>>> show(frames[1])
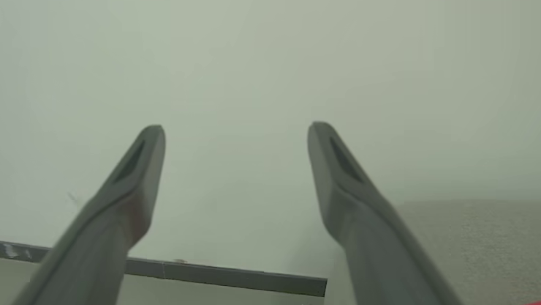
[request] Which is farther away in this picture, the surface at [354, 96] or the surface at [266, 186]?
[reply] The surface at [266, 186]
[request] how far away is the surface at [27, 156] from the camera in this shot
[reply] 59.6 centimetres
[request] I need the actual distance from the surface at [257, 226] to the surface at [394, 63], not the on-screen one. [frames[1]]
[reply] 33.0 centimetres
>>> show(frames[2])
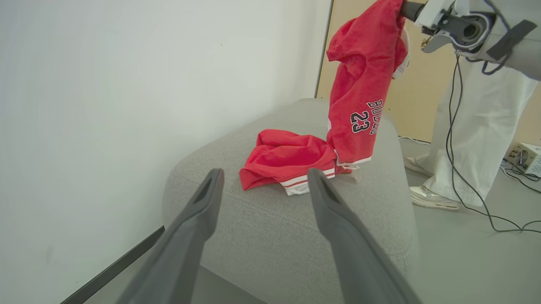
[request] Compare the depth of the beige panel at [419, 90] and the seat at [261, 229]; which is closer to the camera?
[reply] The seat
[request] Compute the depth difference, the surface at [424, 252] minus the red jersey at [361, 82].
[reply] 42.5 centimetres
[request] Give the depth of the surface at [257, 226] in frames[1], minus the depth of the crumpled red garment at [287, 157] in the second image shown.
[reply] 22.9 centimetres
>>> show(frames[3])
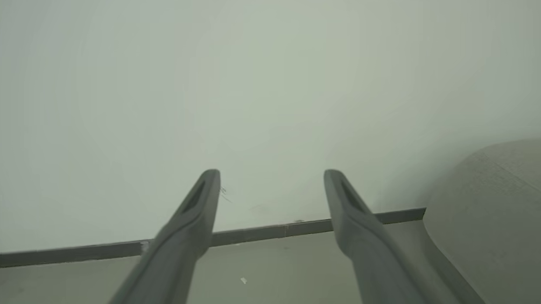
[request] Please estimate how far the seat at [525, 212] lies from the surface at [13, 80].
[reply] 82.9 centimetres
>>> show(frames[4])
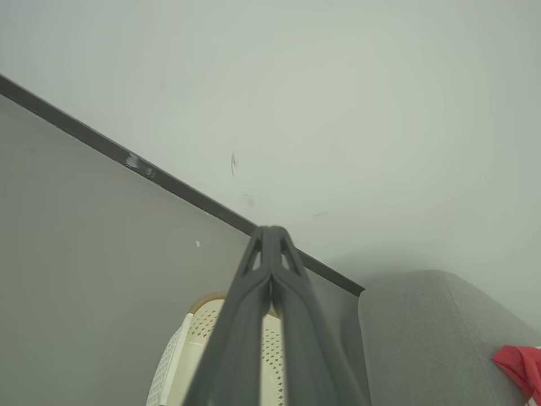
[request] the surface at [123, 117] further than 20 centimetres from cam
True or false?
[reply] True
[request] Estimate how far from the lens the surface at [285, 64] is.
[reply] 47.9 centimetres
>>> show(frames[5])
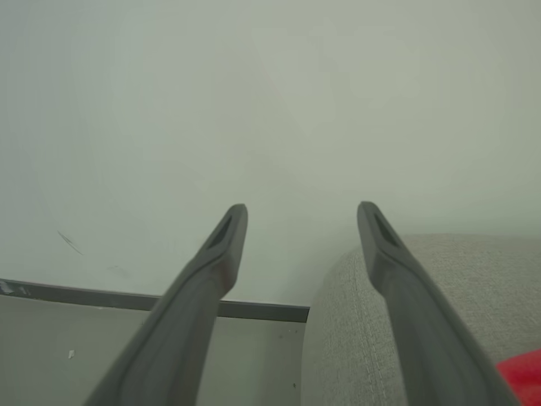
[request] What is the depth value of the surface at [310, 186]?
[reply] 41.1 centimetres
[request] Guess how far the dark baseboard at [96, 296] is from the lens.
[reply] 59.5 centimetres
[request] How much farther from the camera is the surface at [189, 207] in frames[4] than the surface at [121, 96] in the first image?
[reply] 18.4 centimetres
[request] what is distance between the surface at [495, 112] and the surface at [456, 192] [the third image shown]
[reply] 25.6 centimetres
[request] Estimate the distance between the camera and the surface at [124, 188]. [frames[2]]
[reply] 51.9 centimetres
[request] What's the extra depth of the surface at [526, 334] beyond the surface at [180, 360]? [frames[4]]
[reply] 7.2 centimetres
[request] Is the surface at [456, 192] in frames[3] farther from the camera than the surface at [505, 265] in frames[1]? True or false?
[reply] True
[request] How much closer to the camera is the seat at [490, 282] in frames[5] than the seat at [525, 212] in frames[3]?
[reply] 17.5 centimetres
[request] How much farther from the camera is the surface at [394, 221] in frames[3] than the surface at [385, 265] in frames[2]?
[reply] 67.4 centimetres
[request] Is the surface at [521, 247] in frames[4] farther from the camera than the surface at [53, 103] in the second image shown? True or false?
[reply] True
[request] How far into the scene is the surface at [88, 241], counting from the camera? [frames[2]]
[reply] 47.4 centimetres
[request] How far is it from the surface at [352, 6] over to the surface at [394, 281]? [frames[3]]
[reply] 46.0 centimetres
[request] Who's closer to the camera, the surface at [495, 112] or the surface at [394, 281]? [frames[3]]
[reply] The surface at [394, 281]
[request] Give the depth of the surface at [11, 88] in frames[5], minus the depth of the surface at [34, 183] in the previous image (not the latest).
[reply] -12.6 centimetres
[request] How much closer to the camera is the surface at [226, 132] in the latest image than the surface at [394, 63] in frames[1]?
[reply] 7.9 centimetres
